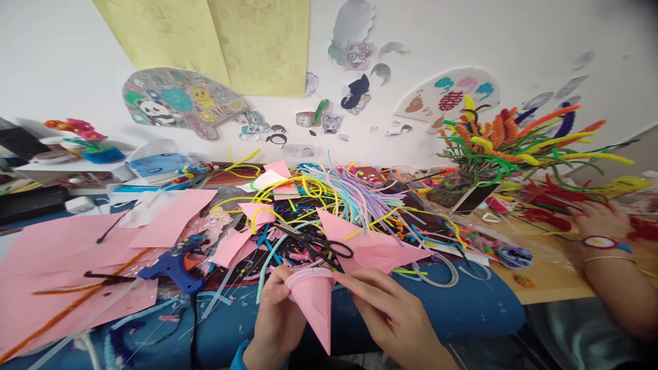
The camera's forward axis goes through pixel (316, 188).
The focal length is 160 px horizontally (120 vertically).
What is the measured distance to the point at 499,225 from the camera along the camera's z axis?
0.524 metres

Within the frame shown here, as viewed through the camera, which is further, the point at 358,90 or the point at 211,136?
the point at 211,136

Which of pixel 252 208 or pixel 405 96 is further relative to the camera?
pixel 405 96

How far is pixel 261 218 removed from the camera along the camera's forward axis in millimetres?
370

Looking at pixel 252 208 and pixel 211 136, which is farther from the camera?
pixel 211 136

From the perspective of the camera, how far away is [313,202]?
475 mm

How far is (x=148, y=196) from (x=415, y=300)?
0.613 metres

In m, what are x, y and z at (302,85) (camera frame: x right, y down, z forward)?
(-0.038, -0.372, 0.441)

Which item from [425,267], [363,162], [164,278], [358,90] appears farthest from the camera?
[363,162]

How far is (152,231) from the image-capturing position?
1.149 ft

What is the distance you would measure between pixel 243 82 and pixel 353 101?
307mm

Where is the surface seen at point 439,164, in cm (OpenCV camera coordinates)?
(55.2, -14.5, 73.0)

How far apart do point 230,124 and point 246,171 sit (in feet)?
0.654

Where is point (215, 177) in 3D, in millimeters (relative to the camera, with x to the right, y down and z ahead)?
(-353, -52, 565)

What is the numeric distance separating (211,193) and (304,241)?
1.053 feet

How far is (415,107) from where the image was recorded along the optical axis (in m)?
0.511

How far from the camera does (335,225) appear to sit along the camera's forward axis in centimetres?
38.4

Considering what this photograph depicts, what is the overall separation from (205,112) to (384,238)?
660 mm

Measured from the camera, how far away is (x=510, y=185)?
0.700 m

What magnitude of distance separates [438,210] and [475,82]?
50.9 cm

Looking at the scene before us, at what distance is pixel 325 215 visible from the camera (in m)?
0.396

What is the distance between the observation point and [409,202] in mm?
500

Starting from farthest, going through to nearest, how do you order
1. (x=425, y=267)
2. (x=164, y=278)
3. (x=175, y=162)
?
(x=175, y=162) → (x=425, y=267) → (x=164, y=278)
